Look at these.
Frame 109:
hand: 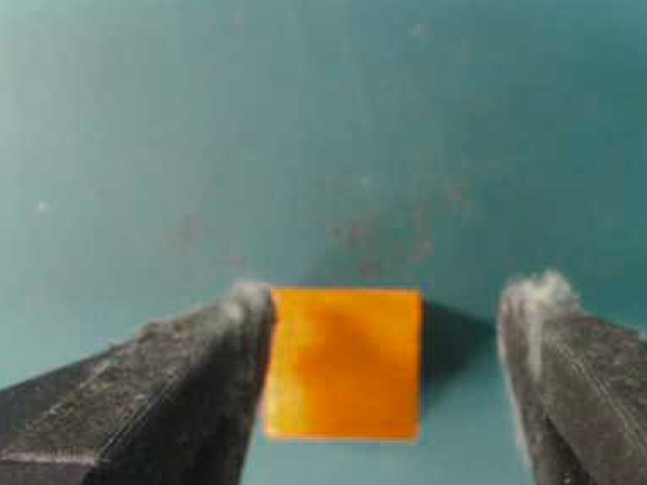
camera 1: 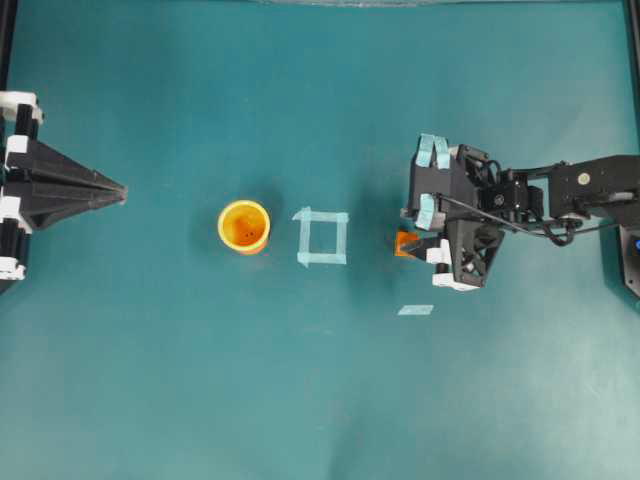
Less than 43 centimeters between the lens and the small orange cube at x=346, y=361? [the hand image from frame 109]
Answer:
yes
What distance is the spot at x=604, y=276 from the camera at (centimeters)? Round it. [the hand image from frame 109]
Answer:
20 centimeters from the camera.
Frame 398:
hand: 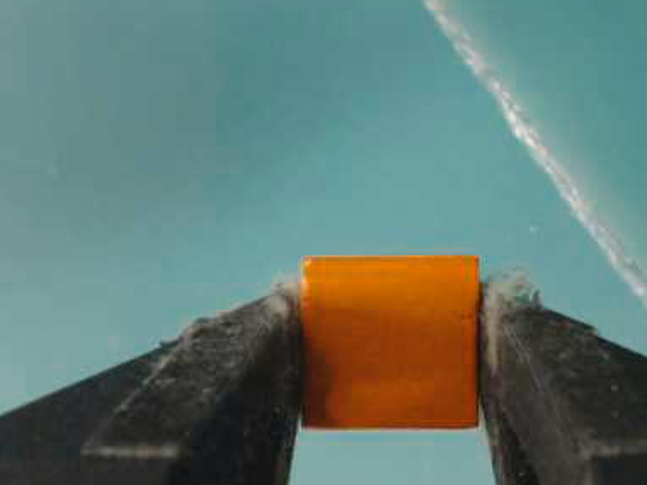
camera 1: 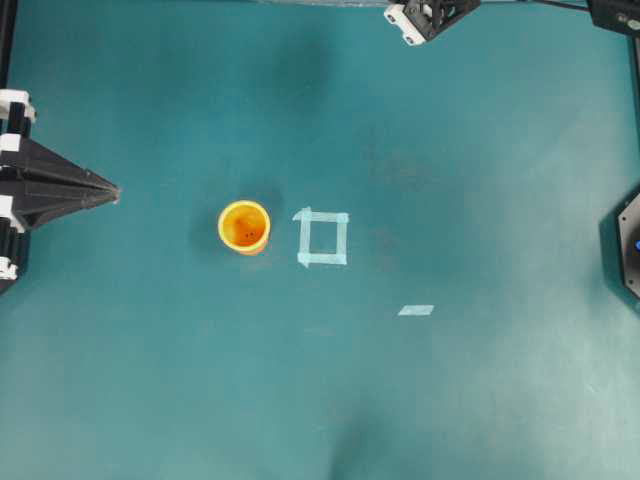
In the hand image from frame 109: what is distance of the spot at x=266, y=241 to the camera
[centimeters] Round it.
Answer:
21 centimeters.
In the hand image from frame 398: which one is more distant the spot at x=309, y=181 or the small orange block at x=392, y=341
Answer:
Probably the spot at x=309, y=181.
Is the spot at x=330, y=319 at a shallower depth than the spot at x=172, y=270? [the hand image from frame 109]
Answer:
yes
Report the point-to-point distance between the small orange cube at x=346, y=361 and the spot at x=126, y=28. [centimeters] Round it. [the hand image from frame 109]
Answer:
About 8 centimeters apart.
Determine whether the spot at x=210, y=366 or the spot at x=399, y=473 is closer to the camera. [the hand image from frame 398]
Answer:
The spot at x=210, y=366 is closer.
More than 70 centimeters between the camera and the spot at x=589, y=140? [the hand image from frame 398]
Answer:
no
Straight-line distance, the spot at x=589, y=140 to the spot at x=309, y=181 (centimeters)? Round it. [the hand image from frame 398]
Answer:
That's roughly 8 centimeters.
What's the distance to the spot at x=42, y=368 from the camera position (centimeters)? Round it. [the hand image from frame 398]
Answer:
31 centimeters, roughly.
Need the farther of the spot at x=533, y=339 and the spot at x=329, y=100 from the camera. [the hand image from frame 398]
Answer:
The spot at x=329, y=100 is more distant.
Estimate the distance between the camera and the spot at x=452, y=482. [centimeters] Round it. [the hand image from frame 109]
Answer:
It's 20 centimeters away.
